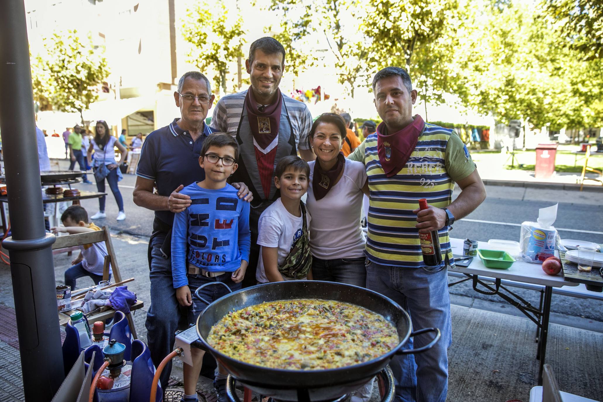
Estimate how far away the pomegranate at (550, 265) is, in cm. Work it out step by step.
Endpoints: (541, 265), (561, 265)
True size ≈ 15.3 cm
Size in the image = 561 − 541 = 20 px
Focal length ≈ 400 px
Distance = focal length × true size ÷ size in the image = 400 × 15.3 ÷ 20 = 306.0 cm
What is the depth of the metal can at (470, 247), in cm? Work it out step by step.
Endpoints: (469, 239), (469, 256)
True size ≈ 15.1 cm
Size in the image = 256 − 239 = 17 px
Distance = focal length × true size ÷ size in the image = 400 × 15.1 ÷ 17 = 355.3 cm
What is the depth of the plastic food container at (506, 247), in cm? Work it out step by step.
Endpoints: (488, 240), (520, 252)
True size ≈ 33.4 cm
Size in the image = √((520 − 488)² + (252 − 240)²) = 34 px
Distance = focal length × true size ÷ size in the image = 400 × 33.4 ÷ 34 = 392.9 cm
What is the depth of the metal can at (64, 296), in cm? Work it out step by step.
Endpoints: (62, 285), (64, 310)
True size ≈ 19.7 cm
Size in the image = √((64 − 62)² + (310 − 285)²) = 25 px
Distance = focal length × true size ÷ size in the image = 400 × 19.7 ÷ 25 = 315.2 cm
